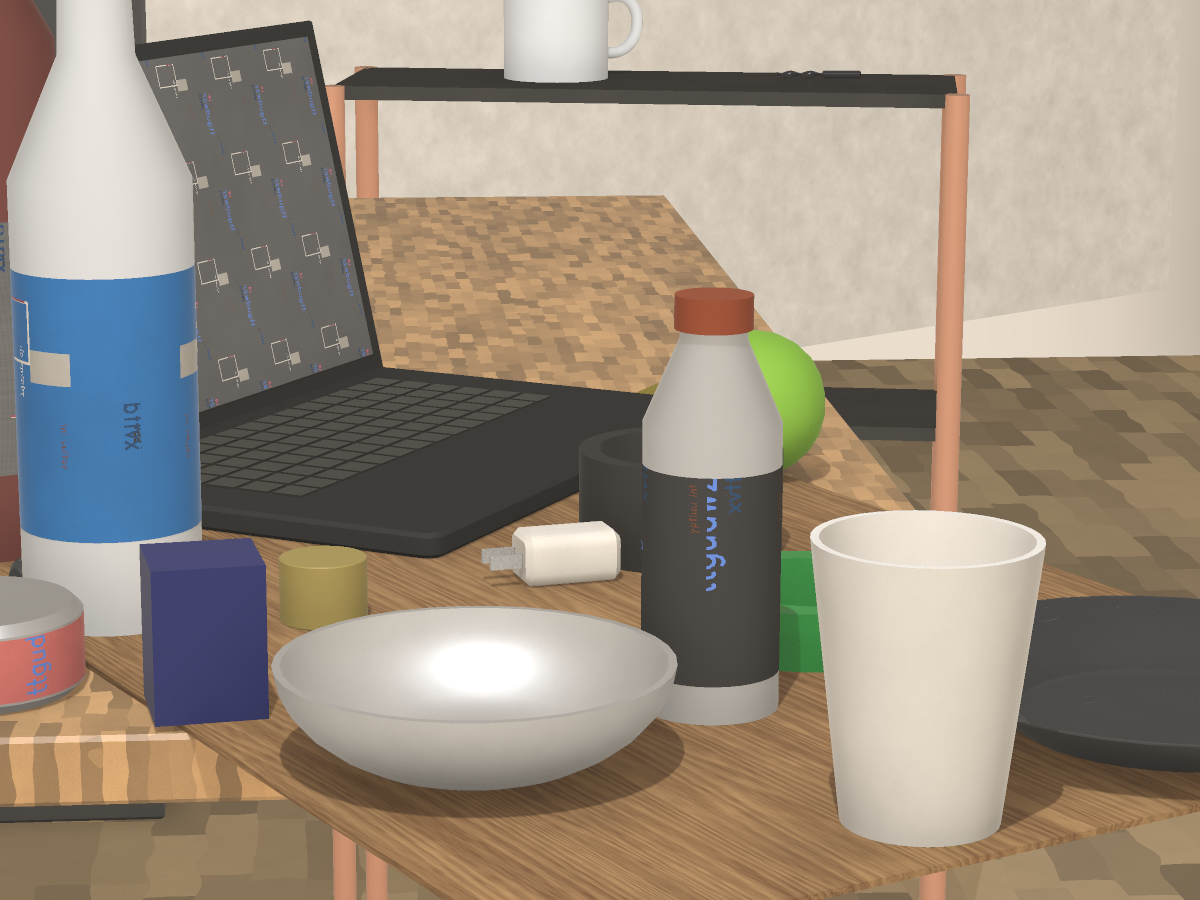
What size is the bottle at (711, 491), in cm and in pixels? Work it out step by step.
Actual size ≈ 16.5 cm
Opposite edges: (709, 724), (714, 287)
Size in the image = √((714 − 709)² + (724 − 287)²) = 437 px
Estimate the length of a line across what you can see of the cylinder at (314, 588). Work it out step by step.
Actual size ≈ 3.6 cm
Opposite edges: (279, 588), (366, 588)
Size in the image = 366 − 279 = 87 px
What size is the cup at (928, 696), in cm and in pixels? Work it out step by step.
Actual size ≈ 11.9 cm
Opposite edges: (928, 511), (928, 846)
Size in the image = 846 − 511 = 335 px
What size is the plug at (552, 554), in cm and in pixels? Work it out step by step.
Actual size ≈ 6.2 cm
Opposite edges: (481, 560), (620, 549)
Size in the image = √((620 − 481)² + (560 − 549)²) = 139 px
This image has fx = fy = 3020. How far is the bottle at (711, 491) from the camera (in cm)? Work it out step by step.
Distance from the camera = focal length × actual size ÷ size in the image = 3020 × 16.5 ÷ 437 = 114.0 cm
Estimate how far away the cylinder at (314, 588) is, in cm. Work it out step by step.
Distance from the camera = focal length × actual size ÷ size in the image = 3020 × 3.6 ÷ 87 = 125.0 cm
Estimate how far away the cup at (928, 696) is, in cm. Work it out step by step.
Distance from the camera = focal length × actual size ÷ size in the image = 3020 × 11.9 ÷ 335 = 107.3 cm
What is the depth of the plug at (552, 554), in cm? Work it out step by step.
Distance from the camera = focal length × actual size ÷ size in the image = 3020 × 6.2 ÷ 139 = 134.7 cm
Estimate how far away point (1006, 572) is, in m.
0.987
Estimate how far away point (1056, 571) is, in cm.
136.0
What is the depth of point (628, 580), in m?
1.343
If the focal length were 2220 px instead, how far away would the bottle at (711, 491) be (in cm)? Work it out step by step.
Distance from the camera = focal length × actual size ÷ size in the image = 2220 × 16.5 ÷ 437 = 83.8 cm
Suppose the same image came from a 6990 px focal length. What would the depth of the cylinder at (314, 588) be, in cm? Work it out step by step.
Distance from the camera = focal length × actual size ÷ size in the image = 6990 × 3.6 ÷ 87 = 289.2 cm
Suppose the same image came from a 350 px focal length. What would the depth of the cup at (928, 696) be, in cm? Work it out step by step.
Distance from the camera = focal length × actual size ÷ size in the image = 350 × 11.9 ÷ 335 = 12.4 cm
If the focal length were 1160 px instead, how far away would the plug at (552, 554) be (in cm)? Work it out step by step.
Distance from the camera = focal length × actual size ÷ size in the image = 1160 × 6.2 ÷ 139 = 51.7 cm
